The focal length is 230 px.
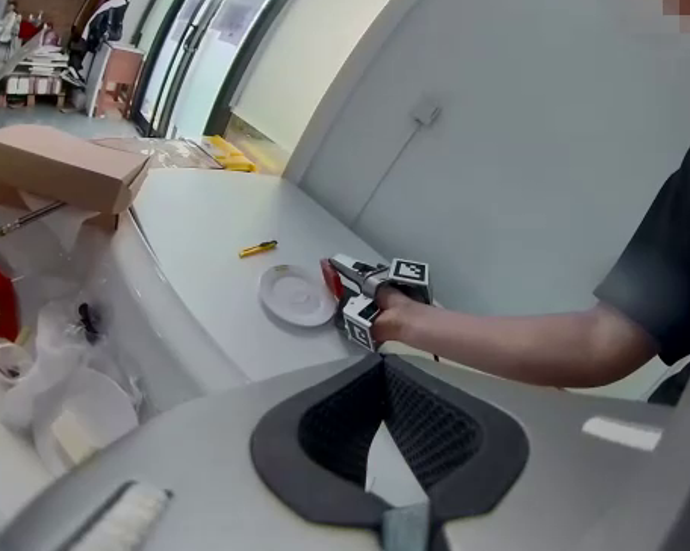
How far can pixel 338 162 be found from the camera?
81.8cm

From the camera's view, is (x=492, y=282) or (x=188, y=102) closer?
(x=492, y=282)

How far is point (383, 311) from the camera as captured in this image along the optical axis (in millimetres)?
346

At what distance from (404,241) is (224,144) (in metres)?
1.346

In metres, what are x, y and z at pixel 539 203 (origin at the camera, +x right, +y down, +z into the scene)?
(0.658, -0.234, 0.585)

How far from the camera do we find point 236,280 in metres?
0.390

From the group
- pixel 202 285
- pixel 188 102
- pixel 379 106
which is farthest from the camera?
pixel 188 102

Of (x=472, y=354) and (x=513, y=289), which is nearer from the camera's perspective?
(x=472, y=354)

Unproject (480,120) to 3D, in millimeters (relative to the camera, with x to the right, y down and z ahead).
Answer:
(442, -516, 572)

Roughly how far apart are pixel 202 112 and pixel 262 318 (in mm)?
1903

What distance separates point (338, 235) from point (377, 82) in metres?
0.583

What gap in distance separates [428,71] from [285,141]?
2.990ft

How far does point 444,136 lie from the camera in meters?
0.642

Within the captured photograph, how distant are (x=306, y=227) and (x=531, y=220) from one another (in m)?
0.762

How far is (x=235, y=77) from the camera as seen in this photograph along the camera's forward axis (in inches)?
44.98

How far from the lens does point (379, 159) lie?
2.485 feet

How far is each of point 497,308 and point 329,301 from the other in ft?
2.299

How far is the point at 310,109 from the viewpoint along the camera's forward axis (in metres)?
1.076

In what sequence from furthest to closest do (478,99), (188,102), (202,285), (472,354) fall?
(188,102), (478,99), (202,285), (472,354)

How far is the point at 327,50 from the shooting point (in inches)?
36.00

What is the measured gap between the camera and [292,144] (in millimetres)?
1197

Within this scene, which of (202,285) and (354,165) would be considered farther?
(354,165)

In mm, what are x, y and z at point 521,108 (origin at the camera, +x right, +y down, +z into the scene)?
(572, -550, 497)
